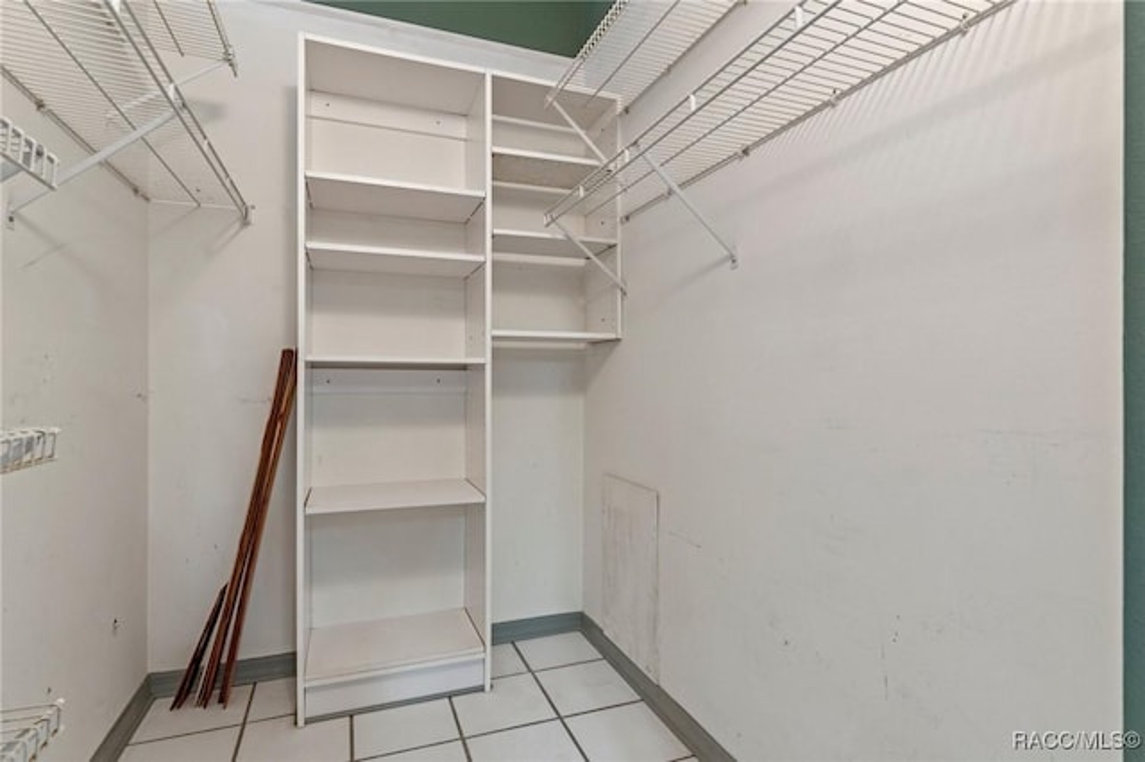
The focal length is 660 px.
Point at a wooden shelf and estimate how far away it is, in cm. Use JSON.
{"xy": [392, 496], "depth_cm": 204.3}
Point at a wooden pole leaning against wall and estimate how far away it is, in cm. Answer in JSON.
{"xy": [249, 528], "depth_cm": 198.1}
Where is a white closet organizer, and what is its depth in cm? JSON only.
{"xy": [394, 380], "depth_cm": 223.8}
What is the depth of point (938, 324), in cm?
120.0
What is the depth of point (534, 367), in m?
2.41
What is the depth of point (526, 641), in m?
2.38
